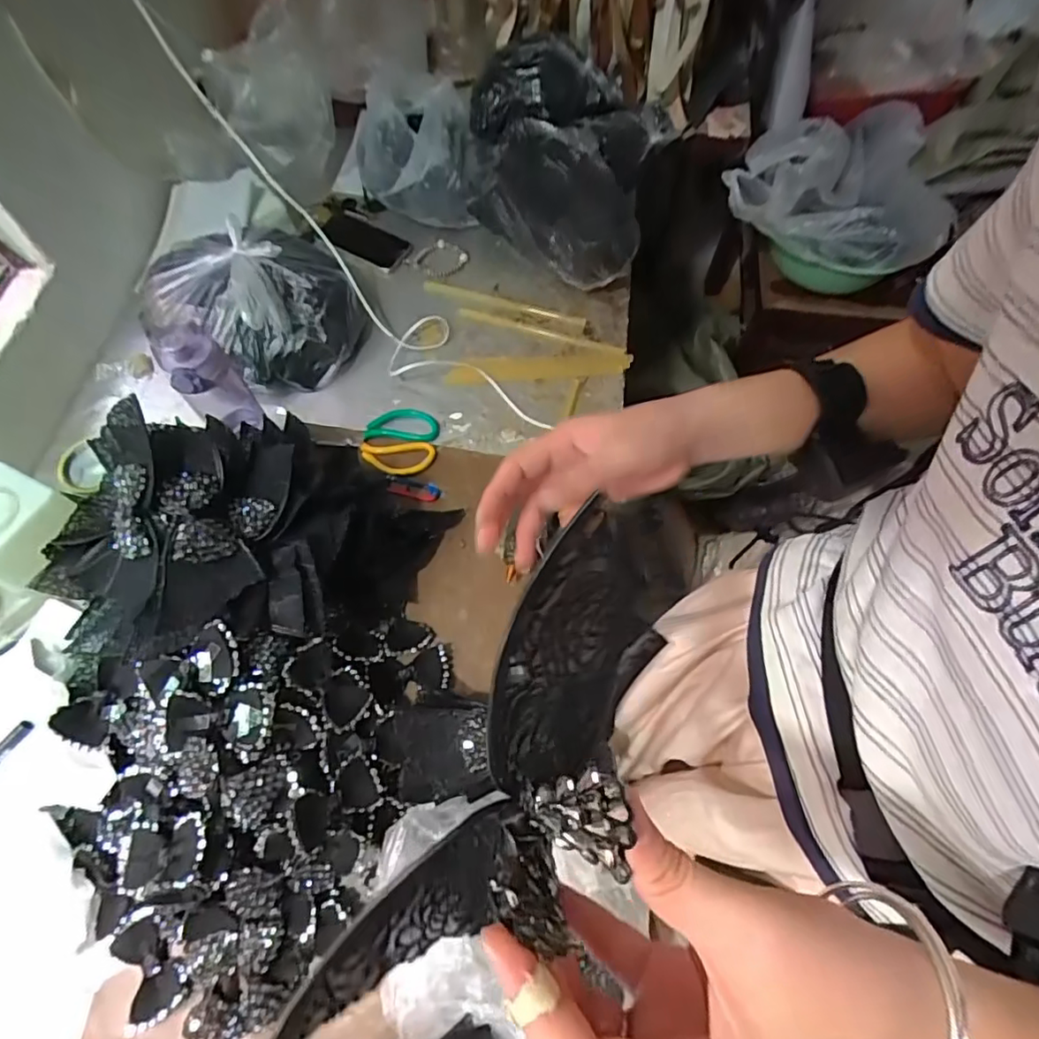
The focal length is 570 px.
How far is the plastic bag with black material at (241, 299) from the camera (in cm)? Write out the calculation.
Edges: (141, 312), (364, 312)
Actual size ≈ 32.5 cm
Apparent size = 364 - 141 = 223 px
Distance from the camera = focal length * actual size / apparent size = 570 * 32.5 / 223 = 83.1 cm
